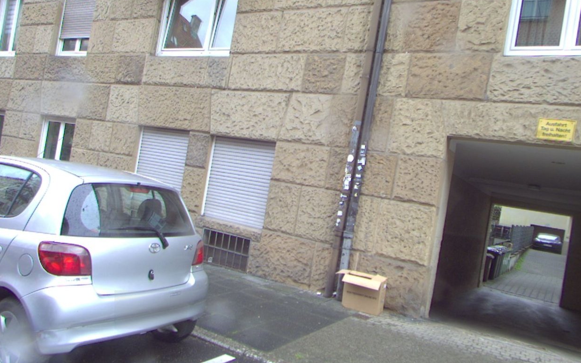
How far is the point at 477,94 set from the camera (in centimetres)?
596

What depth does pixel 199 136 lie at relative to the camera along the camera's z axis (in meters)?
8.32

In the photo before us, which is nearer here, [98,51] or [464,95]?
[464,95]

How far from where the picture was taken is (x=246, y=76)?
7919 millimetres

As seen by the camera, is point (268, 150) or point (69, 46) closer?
point (268, 150)

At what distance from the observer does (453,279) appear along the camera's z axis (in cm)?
1077

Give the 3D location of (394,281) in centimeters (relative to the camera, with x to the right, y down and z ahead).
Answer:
(141, 131, 625)

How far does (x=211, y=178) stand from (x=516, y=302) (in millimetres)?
9320

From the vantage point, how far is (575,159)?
6.27 meters

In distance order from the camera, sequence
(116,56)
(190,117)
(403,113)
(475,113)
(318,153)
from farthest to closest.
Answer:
(116,56), (190,117), (318,153), (403,113), (475,113)

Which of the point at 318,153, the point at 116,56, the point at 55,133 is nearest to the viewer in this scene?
the point at 318,153

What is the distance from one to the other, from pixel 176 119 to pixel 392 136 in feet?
13.9

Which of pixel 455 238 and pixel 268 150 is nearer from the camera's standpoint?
pixel 268 150

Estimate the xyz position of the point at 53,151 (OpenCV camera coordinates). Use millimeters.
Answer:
(-5862, -720, 11493)

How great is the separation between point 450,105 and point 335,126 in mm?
1674

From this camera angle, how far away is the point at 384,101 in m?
6.58

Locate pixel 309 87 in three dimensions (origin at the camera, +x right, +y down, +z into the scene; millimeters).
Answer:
(300, -1404, 7229)

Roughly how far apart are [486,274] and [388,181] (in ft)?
36.5

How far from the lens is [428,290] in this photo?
20.4 feet

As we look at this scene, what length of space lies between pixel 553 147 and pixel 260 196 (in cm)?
427

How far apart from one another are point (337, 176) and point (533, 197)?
920cm

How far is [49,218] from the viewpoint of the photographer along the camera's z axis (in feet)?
10.2

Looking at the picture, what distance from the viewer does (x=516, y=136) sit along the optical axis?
5.67 m
